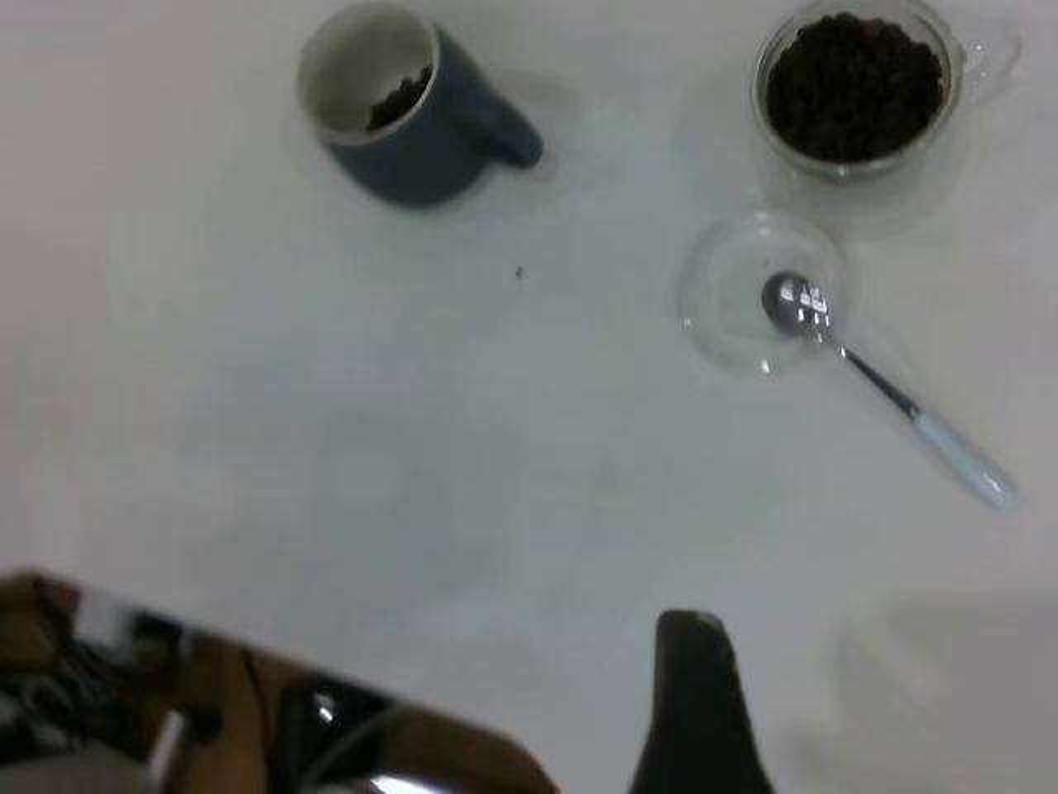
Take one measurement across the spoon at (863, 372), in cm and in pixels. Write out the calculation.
Real span ≈ 15.2 cm
Edges: (770, 279), (999, 508)
Span in pixels = √((999 - 770)² + (508 - 279)²) = 324 px
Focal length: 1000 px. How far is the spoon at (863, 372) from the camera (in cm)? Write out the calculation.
Distance from the camera = focal length · real span / span in pixels = 1000 · 15.2 / 324 = 46.9 cm
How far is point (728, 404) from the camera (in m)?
0.506
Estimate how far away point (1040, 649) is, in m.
0.448
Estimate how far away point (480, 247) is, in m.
0.561
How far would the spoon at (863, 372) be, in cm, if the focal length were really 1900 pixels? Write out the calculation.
Distance from the camera = focal length · real span / span in pixels = 1900 · 15.2 / 324 = 89.1 cm
